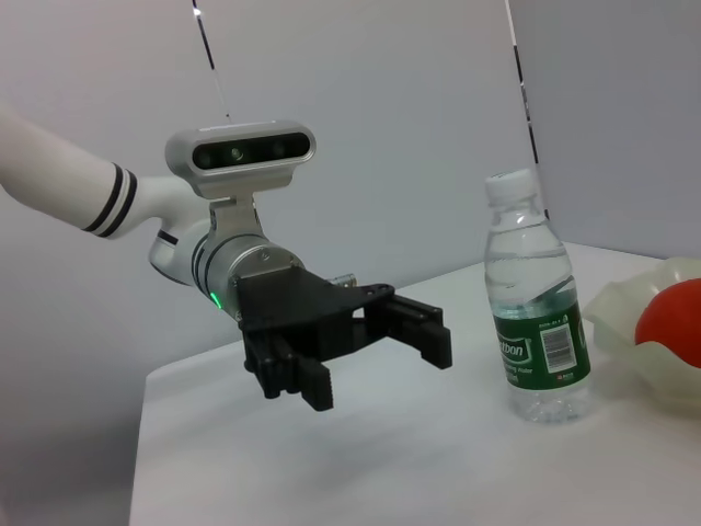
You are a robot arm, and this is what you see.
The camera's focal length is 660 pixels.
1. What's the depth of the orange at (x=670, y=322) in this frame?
Roughly 46.6 cm.
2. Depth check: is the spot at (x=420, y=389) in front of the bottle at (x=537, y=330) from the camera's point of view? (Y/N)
N
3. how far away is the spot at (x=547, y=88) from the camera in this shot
Looks like 88.2 cm.
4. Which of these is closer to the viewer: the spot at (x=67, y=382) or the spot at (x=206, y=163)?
The nearer one is the spot at (x=206, y=163).
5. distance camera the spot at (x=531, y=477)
Maybe 41.7 cm.
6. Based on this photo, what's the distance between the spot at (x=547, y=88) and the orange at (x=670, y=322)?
Close to 49.9 cm.
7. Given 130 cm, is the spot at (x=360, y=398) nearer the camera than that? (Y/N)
Y
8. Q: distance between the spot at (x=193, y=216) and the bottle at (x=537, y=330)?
Roughly 28.8 cm.
